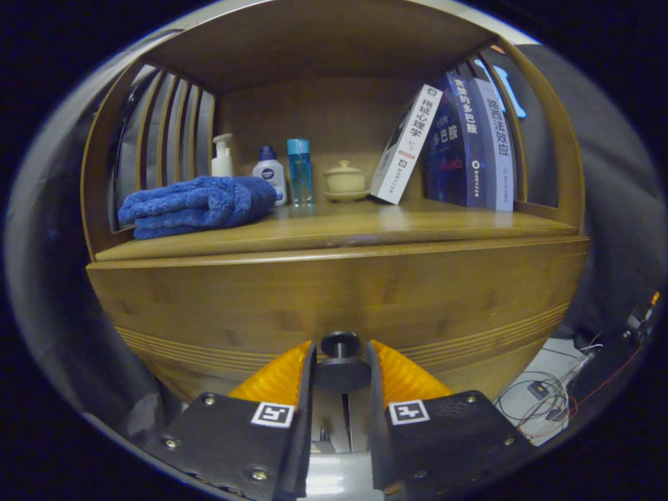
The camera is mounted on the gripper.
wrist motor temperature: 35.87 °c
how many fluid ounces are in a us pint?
there are 16 us fluid ounces in a us pint.
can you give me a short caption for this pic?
gripper at a cabinet knob below a shelf of everyday items
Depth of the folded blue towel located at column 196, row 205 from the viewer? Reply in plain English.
The folded blue towel located at column 196, row 205 lies at roughly 19.3 centimeters from the camera.
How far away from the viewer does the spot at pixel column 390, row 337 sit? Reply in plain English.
Seen from the camera, the spot at pixel column 390, row 337 lies at a depth of 15.5 centimeters.
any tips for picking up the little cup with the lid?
grip it gently and keep it level so the lid doesn't slide off.
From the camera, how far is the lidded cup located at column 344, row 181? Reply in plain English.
Along the camera's viewing axis, the lidded cup located at column 344, row 181 is 38.1 centimeters out.
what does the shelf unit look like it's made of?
wood, maybe bamboo
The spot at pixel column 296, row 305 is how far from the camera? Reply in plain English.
Relative to the camera, the spot at pixel column 296, row 305 sits at a depth of 14.6 centimeters.
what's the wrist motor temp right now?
the wrist motor is at 35.87 °c.
